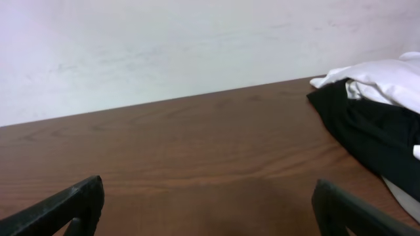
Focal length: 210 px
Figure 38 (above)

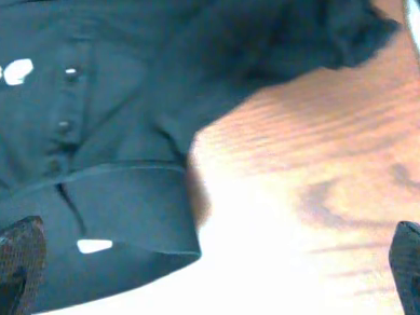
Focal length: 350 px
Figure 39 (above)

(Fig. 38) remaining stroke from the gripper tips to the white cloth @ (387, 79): 10.4 inches
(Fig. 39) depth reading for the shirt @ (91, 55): 12.0 inches
